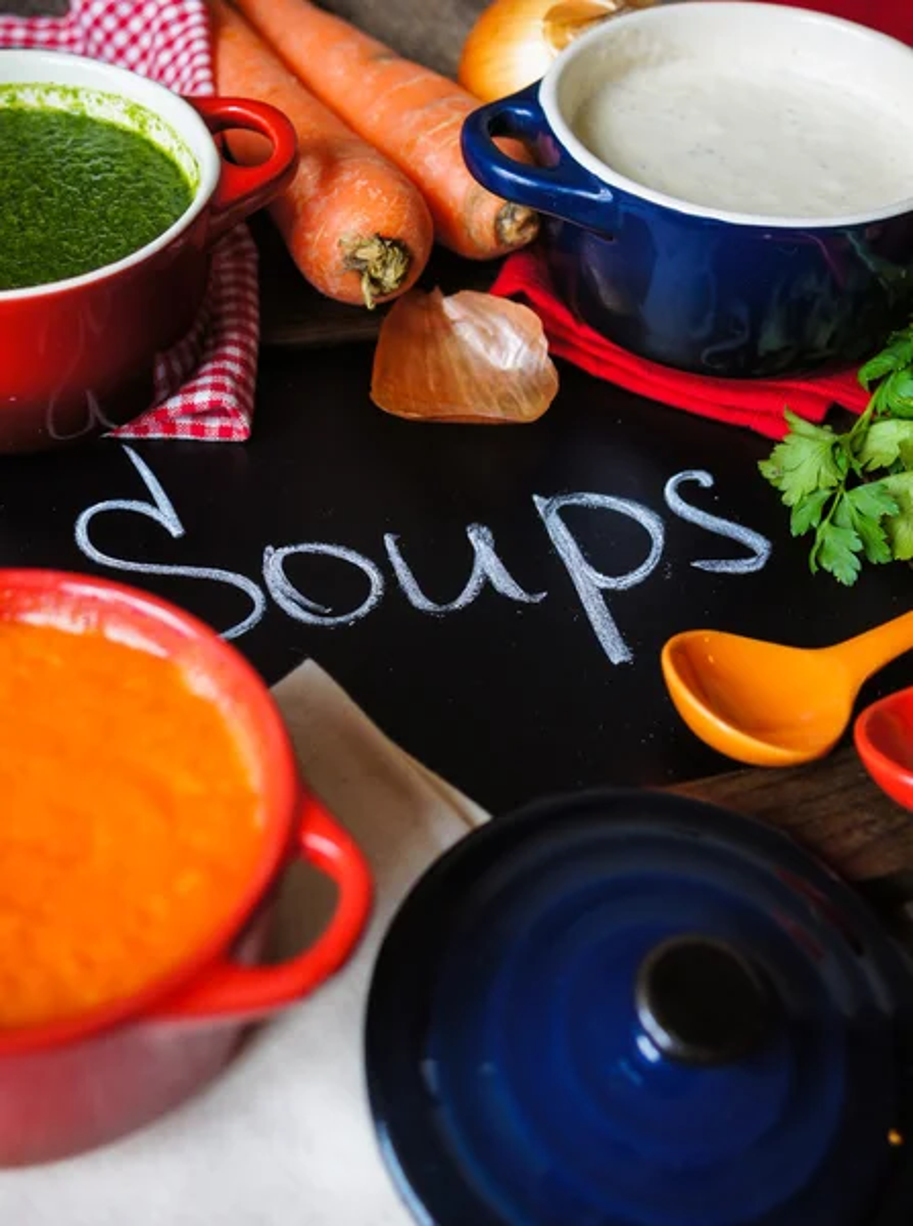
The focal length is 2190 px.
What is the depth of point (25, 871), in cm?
42.1
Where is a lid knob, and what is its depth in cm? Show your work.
Position in the image: (701, 1000)
Opposite edges: (646, 957), (758, 1043)
Size in the image = sqrt((758 - 646)**2 + (1043 - 957)**2) = 141 px
Physical size ~ 2.7 cm
Depth = focal length * physical size / size in the image = 2190 * 2.7 / 141 = 41.9 cm
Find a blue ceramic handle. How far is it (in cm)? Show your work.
Position in the image: (534, 180)
Opposite edges: (472, 113), (611, 227)
Size in the image = sqrt((611 - 472)**2 + (227 - 113)**2) = 180 px
Physical size ~ 4.6 cm
Depth = focal length * physical size / size in the image = 2190 * 4.6 / 180 = 56.0 cm
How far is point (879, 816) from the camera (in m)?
0.489
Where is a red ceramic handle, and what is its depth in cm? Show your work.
Position in the image: (307, 965)
Opposite edges: (225, 1016), (360, 853)
Size in the image = sqrt((360 - 225)**2 + (1016 - 853)**2) = 212 px
Physical size ~ 3.9 cm
Depth = focal length * physical size / size in the image = 2190 * 3.9 / 212 = 40.3 cm
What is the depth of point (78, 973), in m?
0.408
